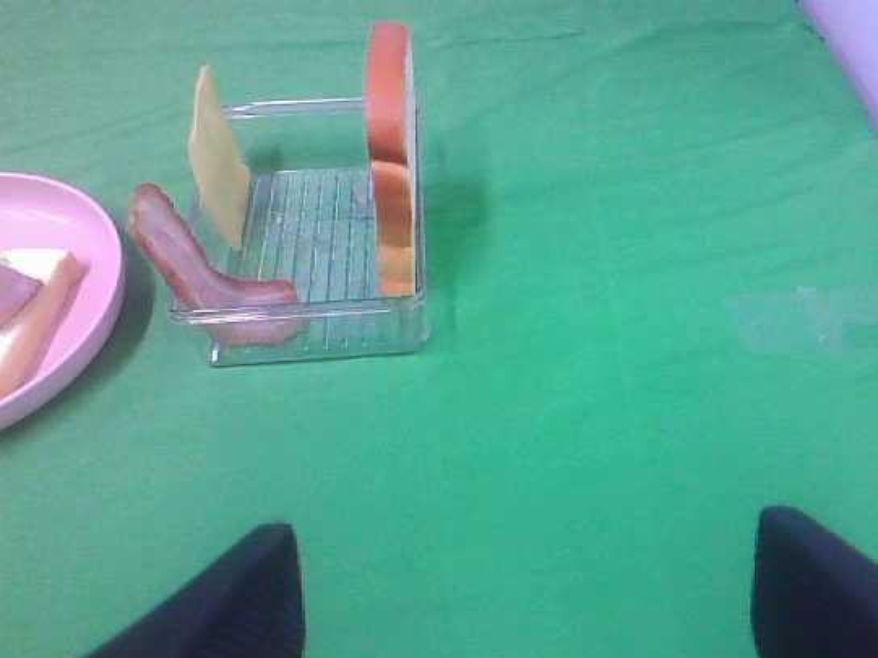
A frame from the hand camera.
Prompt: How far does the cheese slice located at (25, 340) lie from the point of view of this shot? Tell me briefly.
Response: 44.3 centimeters or so.

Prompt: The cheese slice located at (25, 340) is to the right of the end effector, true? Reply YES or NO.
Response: NO

